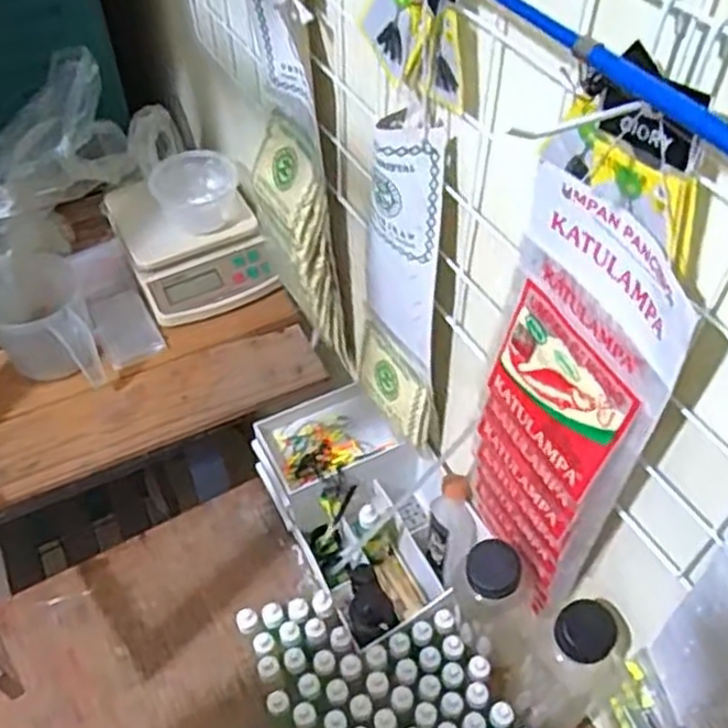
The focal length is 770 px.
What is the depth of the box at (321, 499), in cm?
75.2
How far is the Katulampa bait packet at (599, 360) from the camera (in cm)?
48.6
